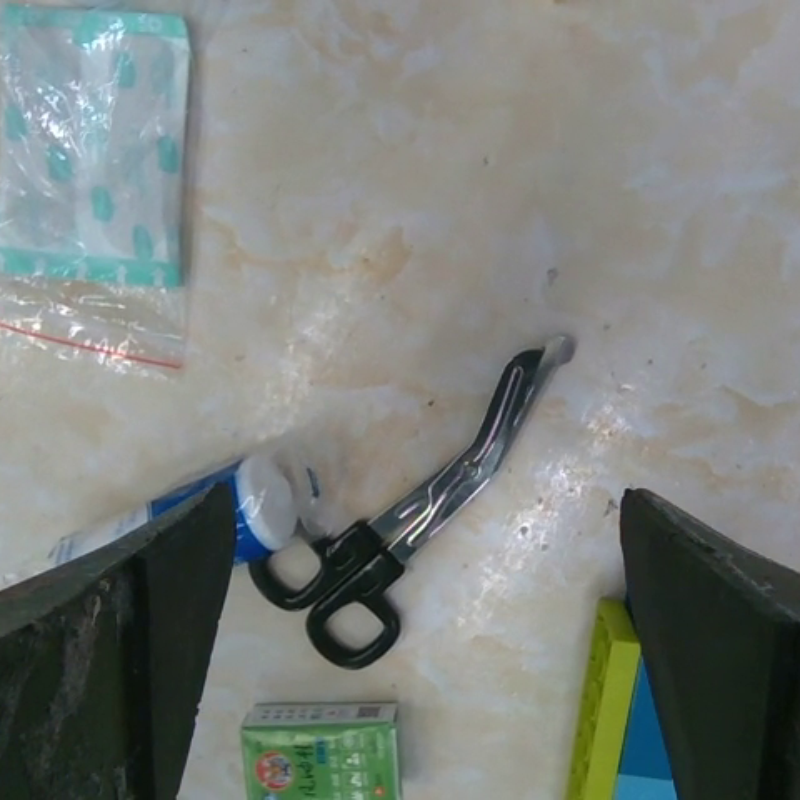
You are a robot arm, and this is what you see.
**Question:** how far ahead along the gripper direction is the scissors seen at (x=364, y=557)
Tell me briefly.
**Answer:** 4.7 cm along the approach axis.

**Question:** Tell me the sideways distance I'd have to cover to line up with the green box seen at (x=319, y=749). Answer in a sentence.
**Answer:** That's 4.3 cm left.

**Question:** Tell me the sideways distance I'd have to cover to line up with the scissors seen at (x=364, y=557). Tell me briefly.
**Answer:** From here, 2.6 cm left.

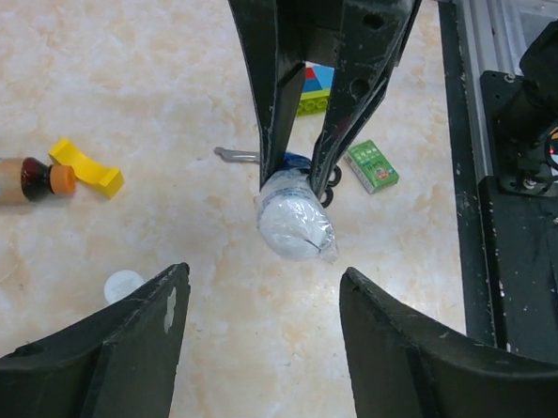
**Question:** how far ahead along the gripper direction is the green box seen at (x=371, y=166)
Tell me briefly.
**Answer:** 27.0 cm along the approach axis.

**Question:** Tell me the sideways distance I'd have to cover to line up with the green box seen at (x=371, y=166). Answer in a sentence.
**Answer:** That's 12.7 cm right.

